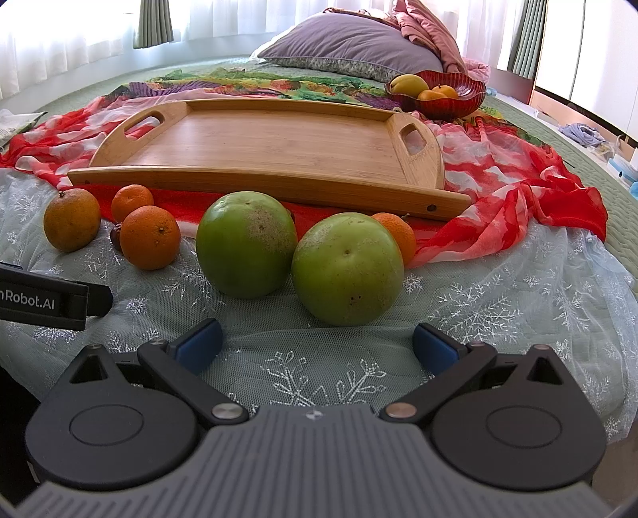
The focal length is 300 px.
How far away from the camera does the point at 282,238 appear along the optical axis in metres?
0.142

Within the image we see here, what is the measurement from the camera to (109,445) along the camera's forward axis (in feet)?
0.122

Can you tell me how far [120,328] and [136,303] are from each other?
0.019m

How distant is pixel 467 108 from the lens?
1.485ft

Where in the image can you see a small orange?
(394, 234)

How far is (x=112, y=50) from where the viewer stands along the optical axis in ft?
3.329

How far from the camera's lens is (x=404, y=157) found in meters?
0.285

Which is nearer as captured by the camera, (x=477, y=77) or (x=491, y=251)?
(x=491, y=251)

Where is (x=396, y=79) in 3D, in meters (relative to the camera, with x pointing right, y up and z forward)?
(0.160, 0.352, 0.511)

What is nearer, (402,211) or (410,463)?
(410,463)

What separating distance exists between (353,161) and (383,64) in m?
0.719

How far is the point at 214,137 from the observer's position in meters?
0.307

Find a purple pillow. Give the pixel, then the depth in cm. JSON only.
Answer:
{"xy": [351, 51], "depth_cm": 79.7}

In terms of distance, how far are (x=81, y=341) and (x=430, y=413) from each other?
16.7cm

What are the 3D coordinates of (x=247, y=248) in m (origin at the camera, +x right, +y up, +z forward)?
(-0.032, 0.003, 0.136)

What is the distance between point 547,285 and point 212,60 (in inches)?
65.69

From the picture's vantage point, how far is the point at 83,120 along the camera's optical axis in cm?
42.3

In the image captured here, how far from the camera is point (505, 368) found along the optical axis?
2.74 inches

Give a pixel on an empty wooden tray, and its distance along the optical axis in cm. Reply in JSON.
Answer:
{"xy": [270, 143], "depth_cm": 29.7}

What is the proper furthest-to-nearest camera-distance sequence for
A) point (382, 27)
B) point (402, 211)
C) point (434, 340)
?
point (382, 27)
point (402, 211)
point (434, 340)

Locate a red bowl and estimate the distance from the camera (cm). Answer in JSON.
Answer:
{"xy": [446, 109], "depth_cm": 45.9}
